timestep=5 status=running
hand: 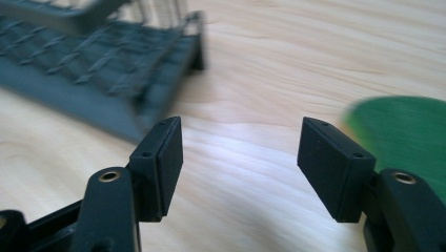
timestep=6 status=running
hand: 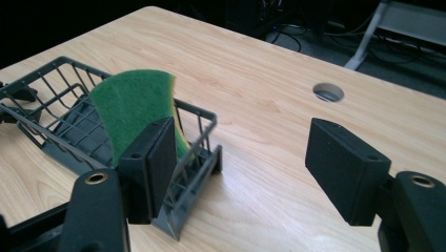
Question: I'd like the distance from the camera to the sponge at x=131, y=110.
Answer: 200 mm

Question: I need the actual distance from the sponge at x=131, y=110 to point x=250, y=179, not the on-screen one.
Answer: 160 mm

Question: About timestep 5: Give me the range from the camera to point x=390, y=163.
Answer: 129 mm

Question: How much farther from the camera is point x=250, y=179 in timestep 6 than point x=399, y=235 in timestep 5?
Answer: 225 mm

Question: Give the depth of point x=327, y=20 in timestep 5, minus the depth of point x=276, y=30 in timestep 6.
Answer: -1675 mm

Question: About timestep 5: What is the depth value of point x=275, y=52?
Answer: 226 mm

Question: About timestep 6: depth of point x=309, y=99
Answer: 367 mm

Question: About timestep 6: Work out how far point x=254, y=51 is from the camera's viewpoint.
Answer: 466 mm

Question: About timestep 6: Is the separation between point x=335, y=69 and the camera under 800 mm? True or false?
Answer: true

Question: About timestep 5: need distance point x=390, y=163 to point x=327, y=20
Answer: 188 mm

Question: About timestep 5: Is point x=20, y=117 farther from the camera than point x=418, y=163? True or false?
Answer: true

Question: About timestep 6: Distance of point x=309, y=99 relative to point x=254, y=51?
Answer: 166 mm

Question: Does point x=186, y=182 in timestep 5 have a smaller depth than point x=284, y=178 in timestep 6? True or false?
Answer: true

